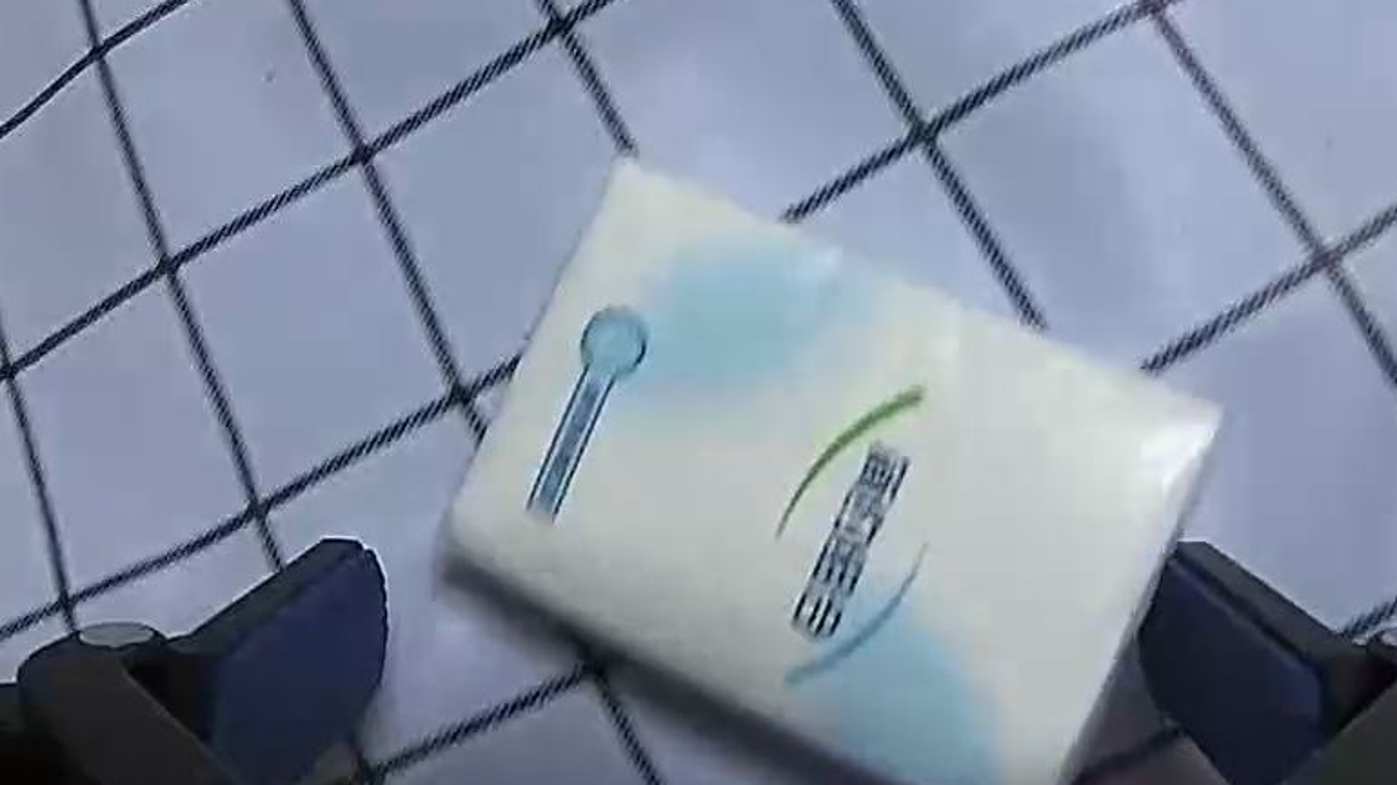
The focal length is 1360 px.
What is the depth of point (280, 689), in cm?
11.5
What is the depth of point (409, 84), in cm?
18.8
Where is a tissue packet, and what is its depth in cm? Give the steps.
Pixel: (842, 500)
Edge pixels: (734, 705), (918, 288)
Size in pixels = sqrt((918 - 734)^2 + (705 - 288)^2) = 456 px
True size ≈ 4.4 cm
Depth = focal length * true size / size in pixels = 1360 * 4.4 / 456 = 13.1 cm
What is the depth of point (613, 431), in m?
0.131
